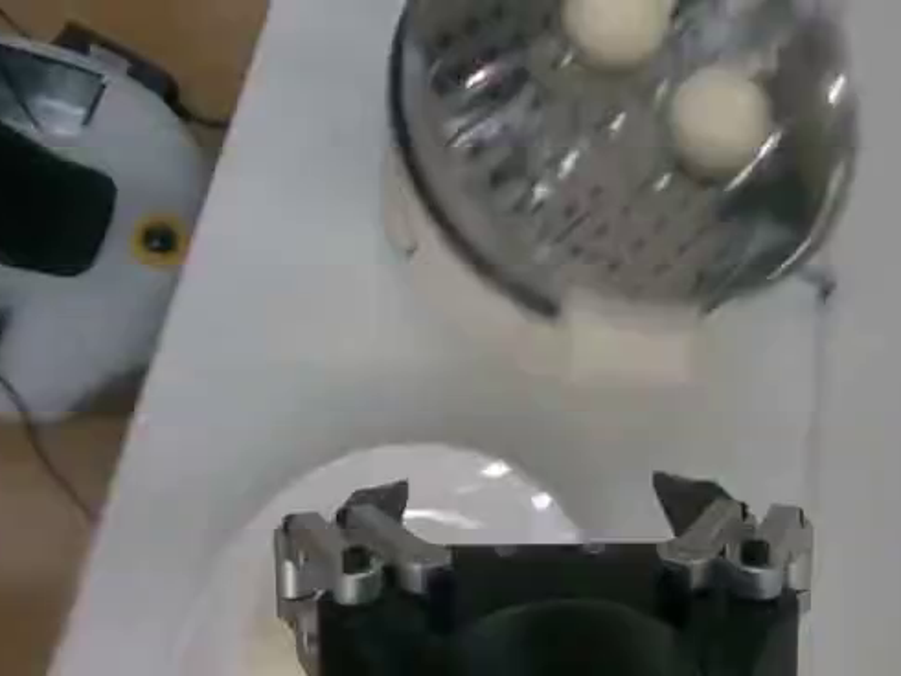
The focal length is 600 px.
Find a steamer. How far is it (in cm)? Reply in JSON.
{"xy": [521, 168], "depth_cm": 38.9}
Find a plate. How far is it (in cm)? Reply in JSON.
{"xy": [451, 485], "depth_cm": 46.6}
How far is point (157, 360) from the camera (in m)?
0.438
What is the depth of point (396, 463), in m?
0.451
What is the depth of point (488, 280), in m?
0.367
